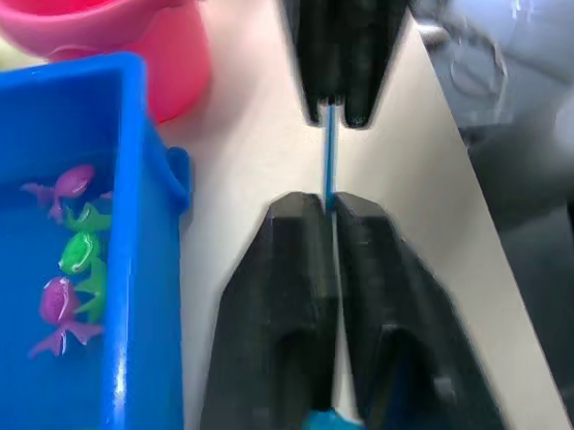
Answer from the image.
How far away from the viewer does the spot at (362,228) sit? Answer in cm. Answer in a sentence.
The distance from the camera to the spot at (362,228) is 7.1 cm.
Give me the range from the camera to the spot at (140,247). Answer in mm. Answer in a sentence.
Looking through the camera, the spot at (140,247) is about 161 mm away.
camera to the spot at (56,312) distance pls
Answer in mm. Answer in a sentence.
Measured from the camera, the spot at (56,312) is 203 mm away.
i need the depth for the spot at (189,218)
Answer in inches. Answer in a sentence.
The camera sees the spot at (189,218) at a depth of 9.6 in.
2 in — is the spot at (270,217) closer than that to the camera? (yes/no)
no
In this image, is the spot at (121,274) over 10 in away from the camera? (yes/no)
no
